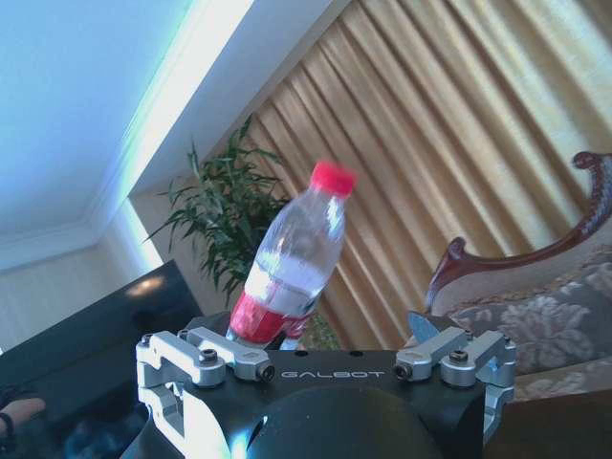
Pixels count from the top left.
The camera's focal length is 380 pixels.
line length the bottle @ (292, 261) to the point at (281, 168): 2.56 m
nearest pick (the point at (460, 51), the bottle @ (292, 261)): the bottle @ (292, 261)
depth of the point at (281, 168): 2.85 m
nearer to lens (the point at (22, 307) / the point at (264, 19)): the point at (264, 19)
